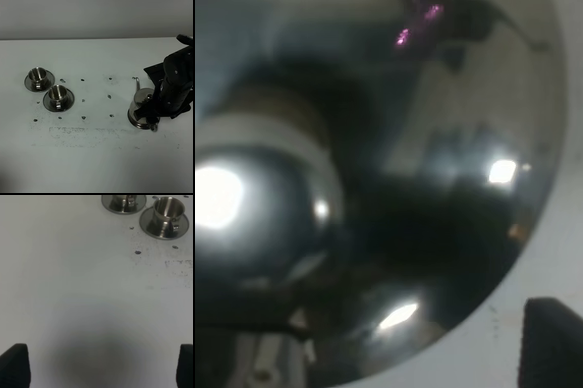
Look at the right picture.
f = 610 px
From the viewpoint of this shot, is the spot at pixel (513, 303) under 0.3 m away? yes
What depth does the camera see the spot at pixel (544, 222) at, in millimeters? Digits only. 177
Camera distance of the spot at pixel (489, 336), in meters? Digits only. 0.186
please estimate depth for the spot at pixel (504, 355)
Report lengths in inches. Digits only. 7.4
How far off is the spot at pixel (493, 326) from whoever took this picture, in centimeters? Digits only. 18.5
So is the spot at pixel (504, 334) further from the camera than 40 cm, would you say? no
